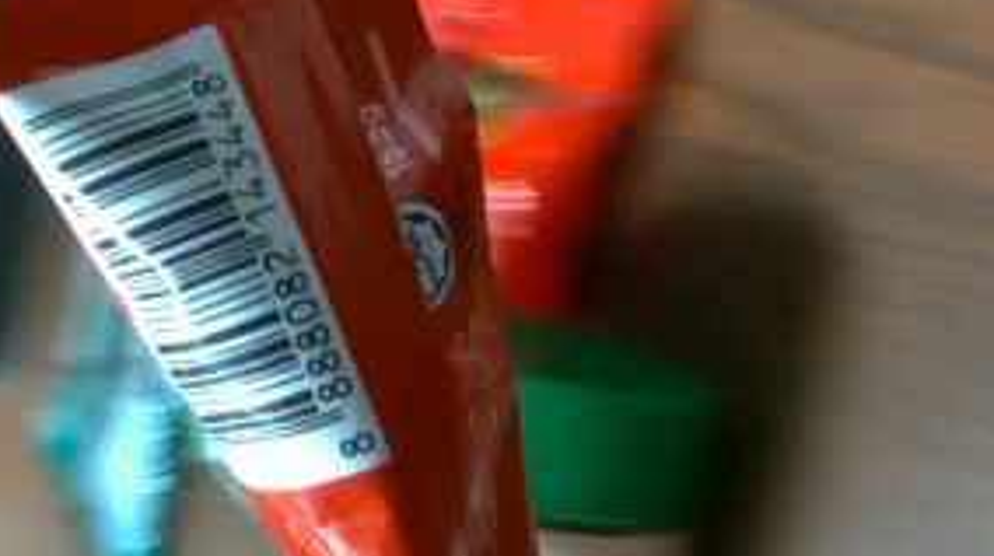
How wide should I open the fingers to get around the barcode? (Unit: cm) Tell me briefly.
The barcode: about 1.4 cm.
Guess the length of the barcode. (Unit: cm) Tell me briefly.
About 3.3 cm, I think.
